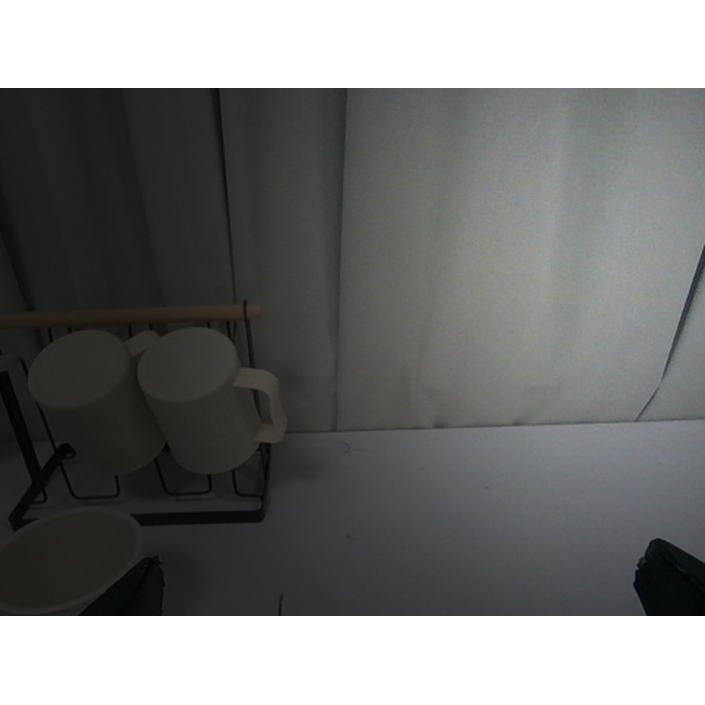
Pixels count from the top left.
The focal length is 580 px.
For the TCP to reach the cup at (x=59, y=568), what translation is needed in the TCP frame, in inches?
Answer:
7.6 inches to the left, 8.2 inches down, 8.5 inches forward
